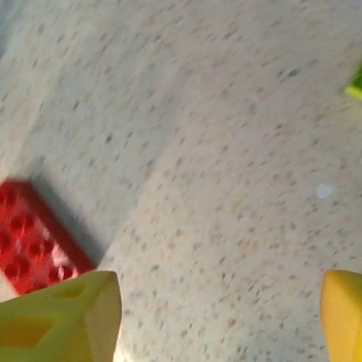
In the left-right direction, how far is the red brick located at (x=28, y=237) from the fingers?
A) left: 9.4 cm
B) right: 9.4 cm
A
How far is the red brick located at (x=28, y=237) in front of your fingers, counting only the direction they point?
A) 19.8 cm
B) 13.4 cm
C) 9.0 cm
C
